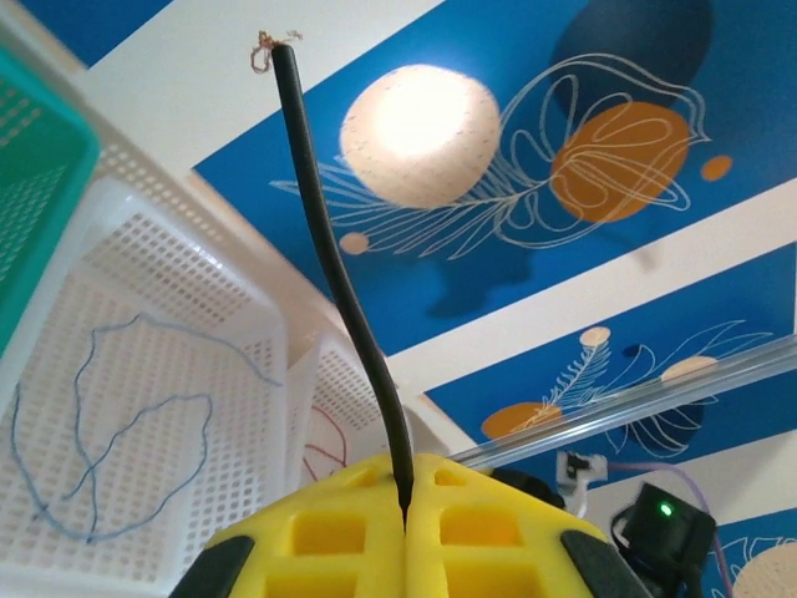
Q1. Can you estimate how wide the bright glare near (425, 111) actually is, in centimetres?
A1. 9.8 centimetres

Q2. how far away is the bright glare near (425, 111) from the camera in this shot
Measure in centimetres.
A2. 50.9 centimetres

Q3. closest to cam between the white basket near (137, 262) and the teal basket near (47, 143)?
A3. the teal basket

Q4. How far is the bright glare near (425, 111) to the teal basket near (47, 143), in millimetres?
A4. 355 millimetres

